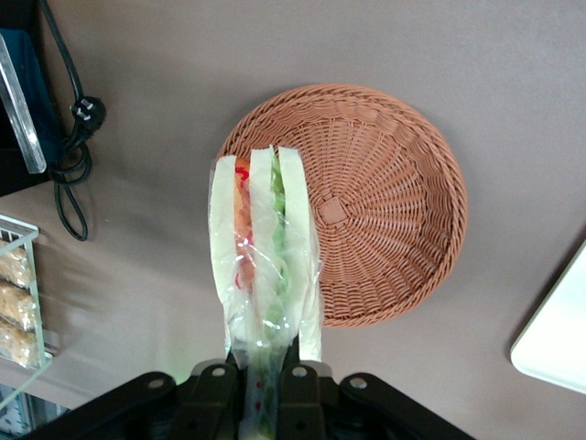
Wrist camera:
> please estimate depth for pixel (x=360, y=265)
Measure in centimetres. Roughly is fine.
47 cm
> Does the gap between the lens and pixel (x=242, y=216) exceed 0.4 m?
nope
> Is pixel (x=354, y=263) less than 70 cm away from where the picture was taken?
yep
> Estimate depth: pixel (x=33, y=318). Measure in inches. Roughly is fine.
25 in
